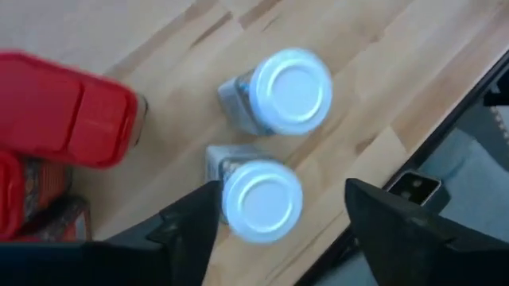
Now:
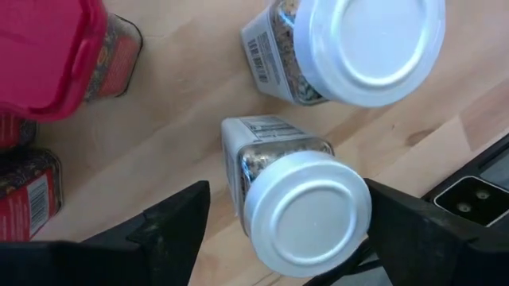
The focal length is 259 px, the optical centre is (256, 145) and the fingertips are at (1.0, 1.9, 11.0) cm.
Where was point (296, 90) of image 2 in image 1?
[258, 127]
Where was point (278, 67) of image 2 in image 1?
[245, 112]
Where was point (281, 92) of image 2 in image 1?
[250, 128]
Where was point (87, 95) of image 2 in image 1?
[126, 150]
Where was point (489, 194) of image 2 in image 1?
[421, 182]
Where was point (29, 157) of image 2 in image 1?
[69, 202]
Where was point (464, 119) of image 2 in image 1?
[395, 128]
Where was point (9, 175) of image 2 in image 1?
[62, 216]
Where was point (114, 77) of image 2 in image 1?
[136, 134]
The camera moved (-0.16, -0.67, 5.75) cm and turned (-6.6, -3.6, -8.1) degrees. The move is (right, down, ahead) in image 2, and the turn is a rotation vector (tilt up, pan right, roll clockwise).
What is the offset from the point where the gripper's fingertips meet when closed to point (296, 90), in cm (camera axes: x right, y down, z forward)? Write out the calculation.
Match in image 1: (258, 127)
Lens distortion: small
Without the rotation = (258, 127) rotated by (6.6, 3.6, 8.1) degrees = (279, 98)
Disparity in x = 279 − 296 = -17 px
Pixels from centre = 279 − 256 = 23 px
Depth = (focal length × move right − pixels from centre × move ahead) ÷ disparity = (259 × (-0.16) − 23 × 5.75) ÷ (-17) = (-41.44 − 132.25) ÷ (-17) = -173.69 ÷ (-17) = 10.2 cm
Right of the camera = (x − centre x) × depth ÷ focal length = (296 − 256) × 10.2 ÷ 259 = 1.6 cm
Down from the camera = (y − centre y) × depth ÷ focal length = (90 − 145) × 10.2 ÷ 259 = -2.2 cm
Offset = (right, down, depth) − fingertips = (1.6, -2.2, 10.2) − (1.0, 1.9, 11.0) = (0.6, -4.1, -0.8) cm
Between the fingers? no
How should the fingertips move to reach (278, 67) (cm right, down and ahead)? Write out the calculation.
Match in image 1: (245, 112)
Lens distortion: small, but there's too little parallax to triangulate reliably
Depth by eye ≈ 11.4 cm
Right of the camera = (x − centre x) × depth ÷ focal length = (278 − 256) × 11.4 ÷ 259 = 1.0 cm
Down from the camera = (y − centre y) × depth ÷ focal length = (67 − 145) × 11.4 ÷ 259 = -3.4 cm
Offset = (right, down, depth) − fingertips = (1.0, -3.4, 11.4) − (1.0, 1.9, 11.0) = (0.0, -5.3, 0.4) cm
Between the fingers? no
